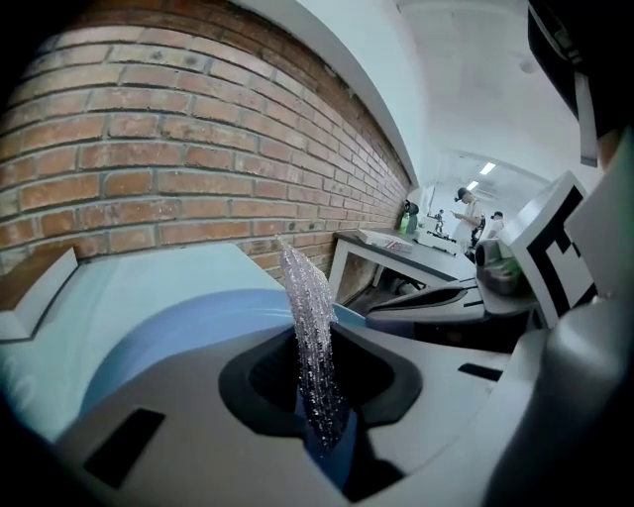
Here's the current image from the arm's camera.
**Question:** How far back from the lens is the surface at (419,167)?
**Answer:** Approx. 147.8 cm.

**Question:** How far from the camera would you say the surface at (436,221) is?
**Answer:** Approx. 213.1 cm.

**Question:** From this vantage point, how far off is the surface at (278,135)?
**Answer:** Approx. 37.9 cm.

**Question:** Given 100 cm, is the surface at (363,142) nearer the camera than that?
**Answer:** Yes.

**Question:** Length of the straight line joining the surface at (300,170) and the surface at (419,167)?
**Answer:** Approx. 181.1 cm.

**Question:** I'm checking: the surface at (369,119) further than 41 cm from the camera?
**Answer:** Yes.

